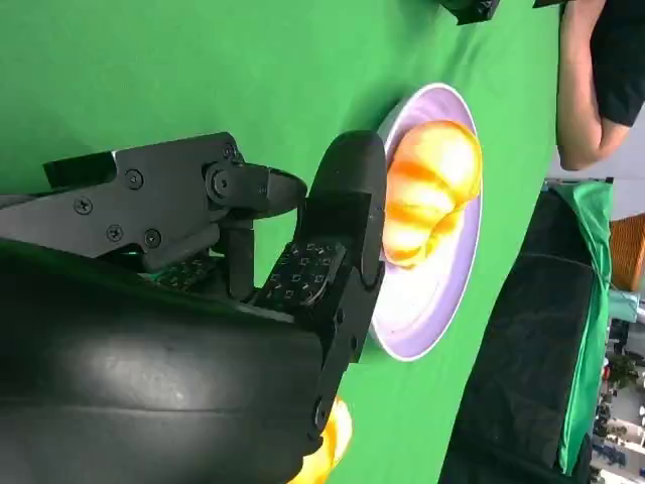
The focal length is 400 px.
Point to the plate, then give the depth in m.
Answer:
(444, 297), 0.322 m

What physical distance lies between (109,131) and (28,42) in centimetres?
3.0

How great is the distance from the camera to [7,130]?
10.8 centimetres

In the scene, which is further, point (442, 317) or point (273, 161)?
point (442, 317)

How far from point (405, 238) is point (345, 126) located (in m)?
0.073

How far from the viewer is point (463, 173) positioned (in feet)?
0.748

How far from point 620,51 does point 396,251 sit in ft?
2.678

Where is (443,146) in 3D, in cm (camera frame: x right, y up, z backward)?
(6.9, 5.6, -22.3)

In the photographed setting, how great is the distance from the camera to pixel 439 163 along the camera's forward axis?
22.1 centimetres

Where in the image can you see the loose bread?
(331, 443)

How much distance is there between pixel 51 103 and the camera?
11.4 centimetres

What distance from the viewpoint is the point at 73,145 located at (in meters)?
0.121

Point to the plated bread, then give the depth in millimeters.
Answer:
(428, 192), 222 millimeters

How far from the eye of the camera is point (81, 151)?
12.3 centimetres

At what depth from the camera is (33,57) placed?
0.356 feet

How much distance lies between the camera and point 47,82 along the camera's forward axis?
11.3 cm

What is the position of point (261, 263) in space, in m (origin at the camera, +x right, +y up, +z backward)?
(-0.029, -0.008, -0.189)
